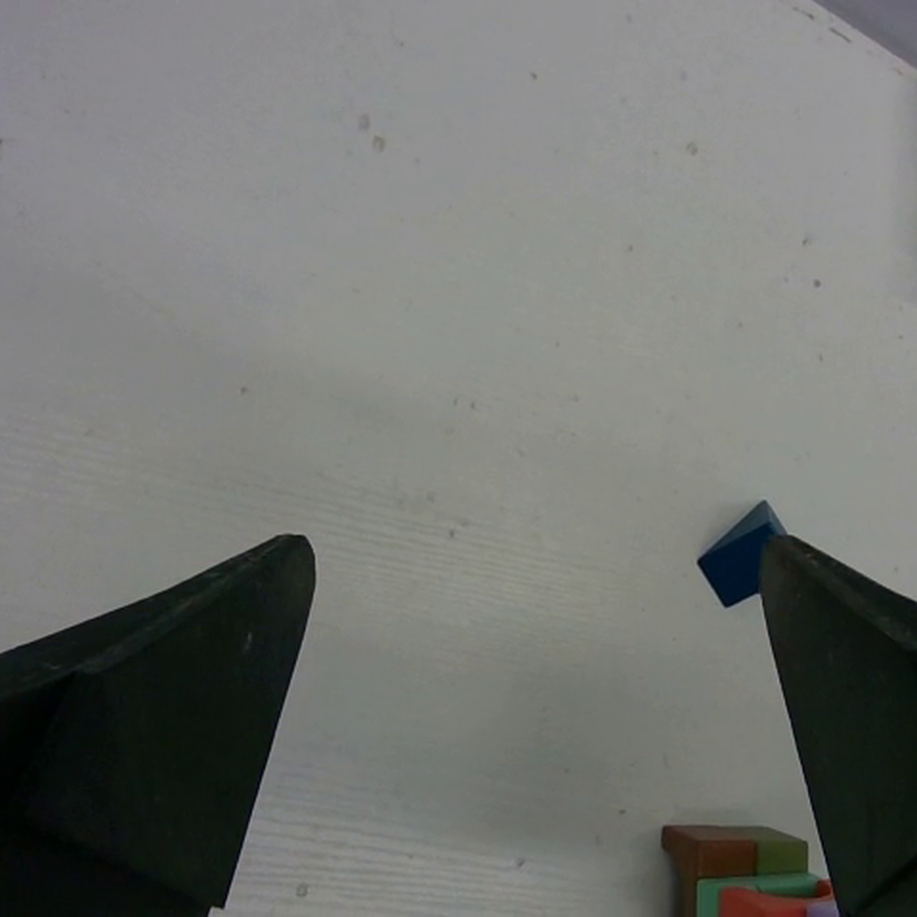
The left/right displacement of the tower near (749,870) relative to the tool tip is 8.5 centimetres to the right.
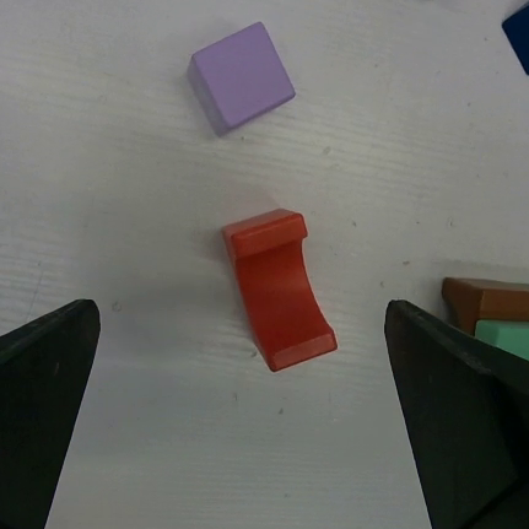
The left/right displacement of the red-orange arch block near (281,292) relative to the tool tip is 1.6 centimetres to the right.
